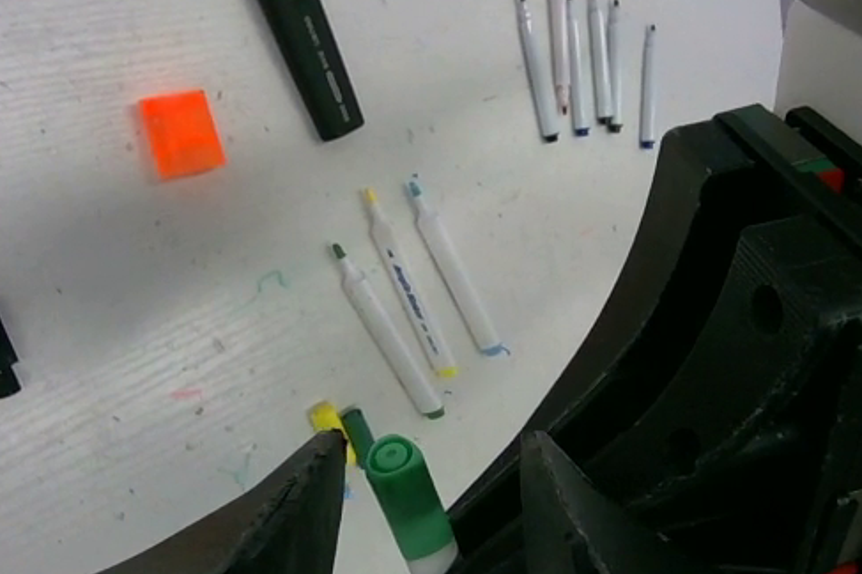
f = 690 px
I'd like to know the width of the green cap at (x=400, y=480). Give it in metres.
=> 0.012
When you look at this photo, can you tell me which of the two, the green cap at (x=400, y=480) or the slim white pen at (x=411, y=376), is positioned farther away from the camera that took it?
=> slim white pen
What's the 3D distance the slim white pen at (x=411, y=376) to the green cap at (x=400, y=480), in metres?
=> 0.219
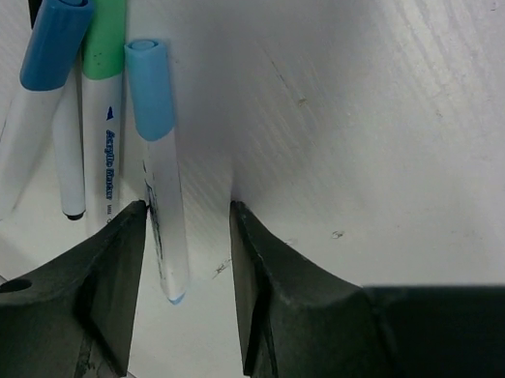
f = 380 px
I'd like to know the width of the light-blue cap at (x=146, y=54). Give it in metres.
=> 0.012
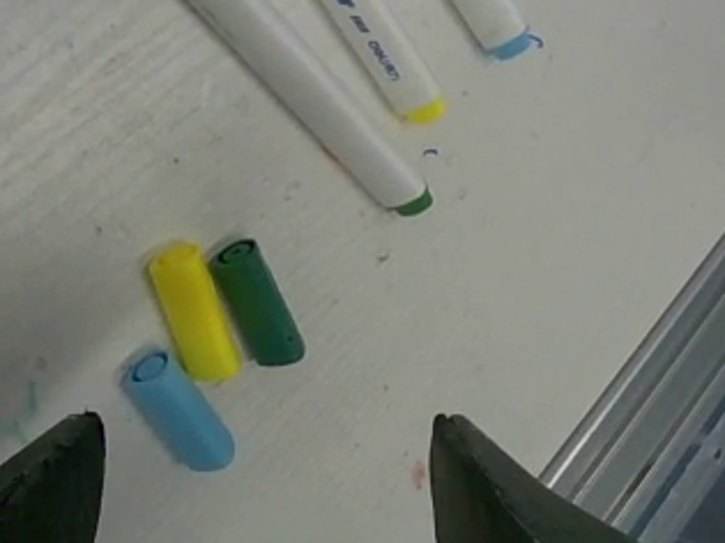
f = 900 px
I'd like to know the width of the blue cap at (x=159, y=387). Give it in metres.
=> 0.013
